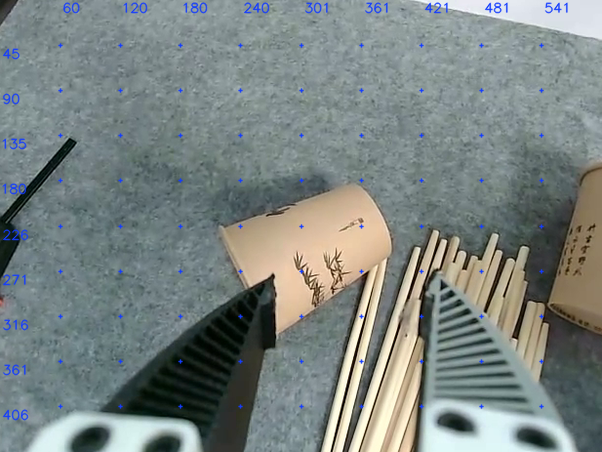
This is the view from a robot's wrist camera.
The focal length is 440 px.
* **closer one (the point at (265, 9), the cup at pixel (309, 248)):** cup at pixel (309, 248)
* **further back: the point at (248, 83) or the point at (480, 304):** point at (248, 83)
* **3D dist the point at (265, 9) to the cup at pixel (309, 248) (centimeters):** 24.2
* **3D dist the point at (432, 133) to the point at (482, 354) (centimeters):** 25.9
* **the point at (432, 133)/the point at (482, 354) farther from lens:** point at (432, 133)
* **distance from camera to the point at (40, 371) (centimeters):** 29.1
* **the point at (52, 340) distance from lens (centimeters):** 29.7
